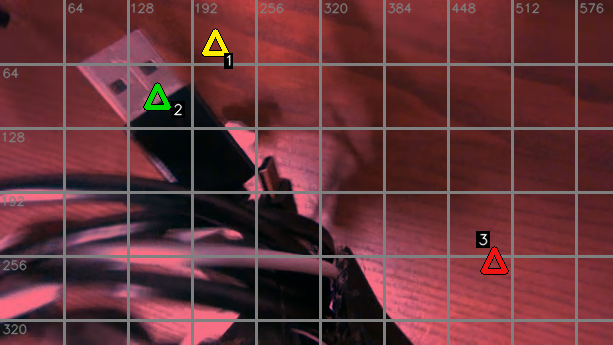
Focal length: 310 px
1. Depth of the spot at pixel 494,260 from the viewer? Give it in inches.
approximately 4.4 inches
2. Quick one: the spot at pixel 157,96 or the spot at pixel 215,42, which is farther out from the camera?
the spot at pixel 215,42
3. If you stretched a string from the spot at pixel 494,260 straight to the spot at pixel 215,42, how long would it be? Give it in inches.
approximately 5.3 inches
